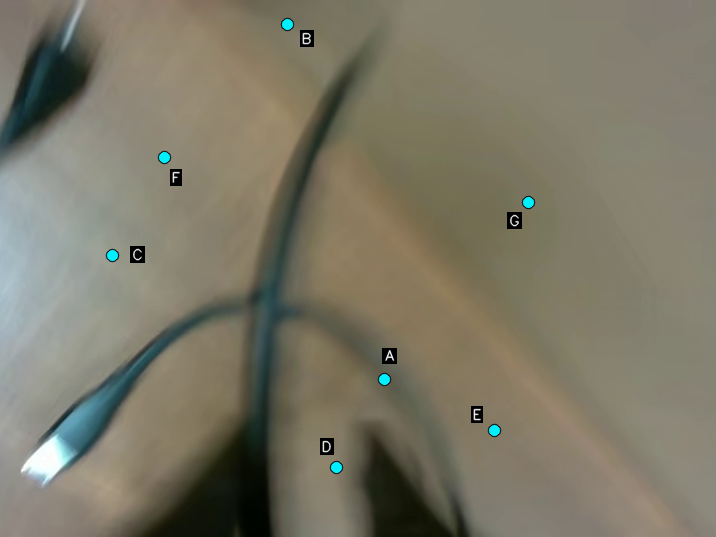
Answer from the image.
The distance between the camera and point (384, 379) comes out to 24 centimetres.
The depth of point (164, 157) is 20 centimetres.
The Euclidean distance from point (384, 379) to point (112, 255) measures 14 centimetres.
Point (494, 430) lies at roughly 27 centimetres from the camera.
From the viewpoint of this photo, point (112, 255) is 18 centimetres away.
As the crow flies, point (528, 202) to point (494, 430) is 13 centimetres.
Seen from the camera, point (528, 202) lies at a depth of 24 centimetres.
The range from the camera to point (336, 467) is 22 centimetres.
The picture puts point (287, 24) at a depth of 23 centimetres.
